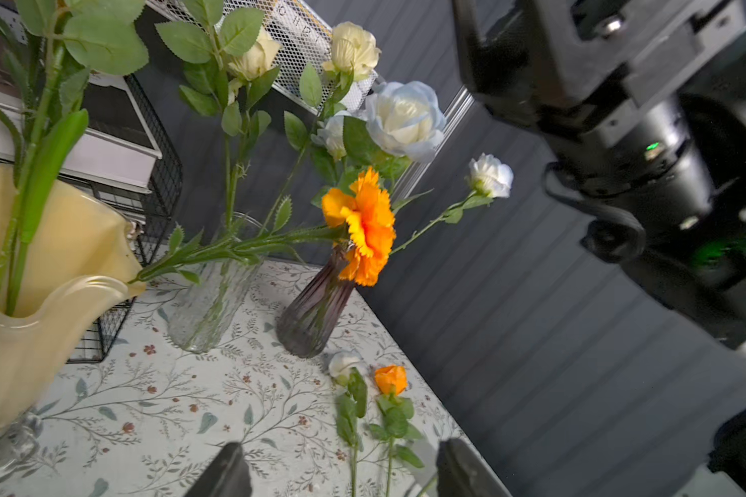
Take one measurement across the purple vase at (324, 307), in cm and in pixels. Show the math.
Real size ≈ 7.9 cm
Edges: (302, 291), (338, 318)
Apparent size = √((338 − 302)² + (318 − 291)²) = 45 px
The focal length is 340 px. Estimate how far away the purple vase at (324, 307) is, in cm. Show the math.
Distance from the camera = focal length × real size / apparent size = 340 × 7.9 / 45 = 59.7 cm
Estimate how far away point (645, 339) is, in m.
0.609
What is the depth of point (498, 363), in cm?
76.6
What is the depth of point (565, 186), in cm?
20.6
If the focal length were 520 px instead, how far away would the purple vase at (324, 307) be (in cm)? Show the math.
Distance from the camera = focal length × real size / apparent size = 520 × 7.9 / 45 = 91.3 cm
